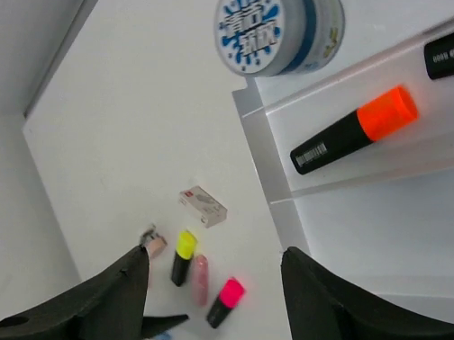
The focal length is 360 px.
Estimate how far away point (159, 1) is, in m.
0.39
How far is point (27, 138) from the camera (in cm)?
89.4
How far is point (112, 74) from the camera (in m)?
0.51
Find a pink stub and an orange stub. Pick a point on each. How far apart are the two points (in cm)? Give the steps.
Pink stub: pixel (231, 293), depth ≈ 43.8 cm
Orange stub: pixel (392, 111), depth ≈ 23.3 cm
Gap in the image plane ≈ 20.1 cm
Depth gap = 43.8 - 23.3 = 20.5 cm
Straight-line distance = sqrt(gap in the image plane^2 + depth gap^2) = sqrt(20.1^2 + 20.5^2) = 28.7 cm
